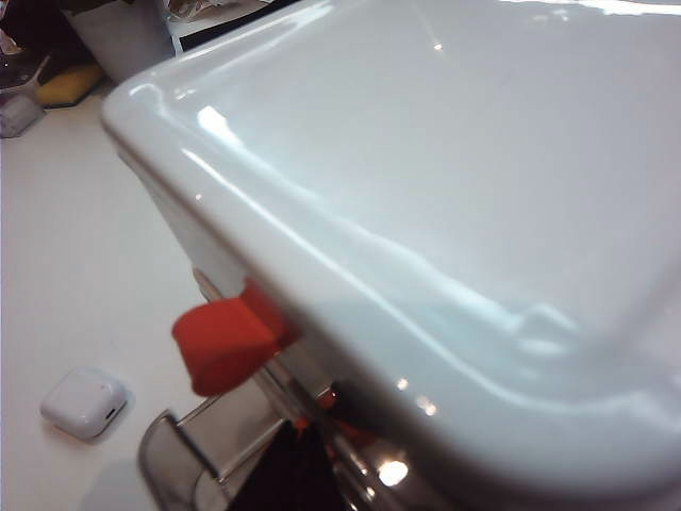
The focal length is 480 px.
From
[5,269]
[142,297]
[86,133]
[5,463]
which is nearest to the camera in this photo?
[5,463]

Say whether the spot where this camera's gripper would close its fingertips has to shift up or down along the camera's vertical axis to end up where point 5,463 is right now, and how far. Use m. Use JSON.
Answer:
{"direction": "down", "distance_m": 0.111}

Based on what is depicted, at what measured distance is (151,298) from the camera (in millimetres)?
437

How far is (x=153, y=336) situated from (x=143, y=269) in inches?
3.72

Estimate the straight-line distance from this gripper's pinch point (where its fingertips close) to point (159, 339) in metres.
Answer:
0.339

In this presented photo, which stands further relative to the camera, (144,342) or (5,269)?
(5,269)

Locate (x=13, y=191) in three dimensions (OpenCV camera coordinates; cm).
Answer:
(-44.3, -8.3, 64.4)

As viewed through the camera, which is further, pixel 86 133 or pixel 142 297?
pixel 86 133

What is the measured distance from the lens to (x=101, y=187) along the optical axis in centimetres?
60.5

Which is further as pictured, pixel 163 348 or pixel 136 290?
pixel 136 290

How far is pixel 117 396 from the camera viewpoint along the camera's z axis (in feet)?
1.159

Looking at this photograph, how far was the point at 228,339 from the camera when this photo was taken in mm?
86

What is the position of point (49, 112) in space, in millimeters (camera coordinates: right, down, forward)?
(-511, -243, 835)

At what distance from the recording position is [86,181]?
0.624 m

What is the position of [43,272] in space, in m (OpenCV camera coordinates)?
(-0.312, 0.019, 0.499)

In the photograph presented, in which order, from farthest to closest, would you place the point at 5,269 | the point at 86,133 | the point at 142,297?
the point at 86,133, the point at 5,269, the point at 142,297

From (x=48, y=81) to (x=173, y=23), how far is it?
1.045 feet

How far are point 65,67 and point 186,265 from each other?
0.653 m

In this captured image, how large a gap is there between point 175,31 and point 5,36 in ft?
1.038

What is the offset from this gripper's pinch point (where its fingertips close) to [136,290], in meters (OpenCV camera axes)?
(-0.185, -0.004, 0.354)

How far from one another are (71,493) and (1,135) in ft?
2.287

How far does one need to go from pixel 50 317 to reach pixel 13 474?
0.152 meters

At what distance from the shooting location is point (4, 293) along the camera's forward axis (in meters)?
0.486

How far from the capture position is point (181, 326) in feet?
0.289

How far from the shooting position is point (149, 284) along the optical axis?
453 mm

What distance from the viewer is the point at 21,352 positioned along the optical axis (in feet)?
1.377
